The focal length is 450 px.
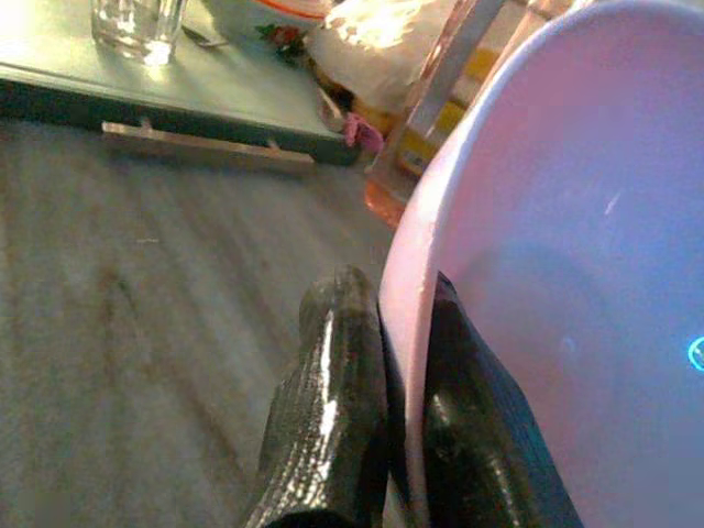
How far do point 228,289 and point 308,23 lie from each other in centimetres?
34.6

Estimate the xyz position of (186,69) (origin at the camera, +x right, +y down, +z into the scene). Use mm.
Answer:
(-132, -152, 356)

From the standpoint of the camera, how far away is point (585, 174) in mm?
130

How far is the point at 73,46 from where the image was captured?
0.307 metres

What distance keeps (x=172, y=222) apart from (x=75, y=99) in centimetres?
10.5

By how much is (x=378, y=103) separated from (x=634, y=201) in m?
0.331

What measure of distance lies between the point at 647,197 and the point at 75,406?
0.662ft

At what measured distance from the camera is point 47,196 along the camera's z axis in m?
0.220

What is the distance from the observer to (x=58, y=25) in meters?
0.321

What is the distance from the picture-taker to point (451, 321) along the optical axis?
66 mm

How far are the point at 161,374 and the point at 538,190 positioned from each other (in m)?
0.154

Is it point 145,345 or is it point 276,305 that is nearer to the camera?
point 145,345

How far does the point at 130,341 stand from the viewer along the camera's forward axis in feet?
0.599

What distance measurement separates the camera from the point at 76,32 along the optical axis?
1.069 feet

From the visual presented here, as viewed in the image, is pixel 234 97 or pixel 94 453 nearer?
pixel 94 453

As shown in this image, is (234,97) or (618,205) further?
(234,97)

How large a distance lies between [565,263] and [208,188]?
0.216 meters

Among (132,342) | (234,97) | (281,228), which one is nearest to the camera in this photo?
(132,342)

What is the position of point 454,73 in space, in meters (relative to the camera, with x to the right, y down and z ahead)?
(0.069, -0.124, 0.295)

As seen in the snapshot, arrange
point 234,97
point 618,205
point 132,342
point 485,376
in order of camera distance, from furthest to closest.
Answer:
1. point 234,97
2. point 132,342
3. point 618,205
4. point 485,376

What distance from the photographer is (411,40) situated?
404 millimetres

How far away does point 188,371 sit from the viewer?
18.4 centimetres

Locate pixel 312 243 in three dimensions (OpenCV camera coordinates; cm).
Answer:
(-2.5, -1.0, 28.4)
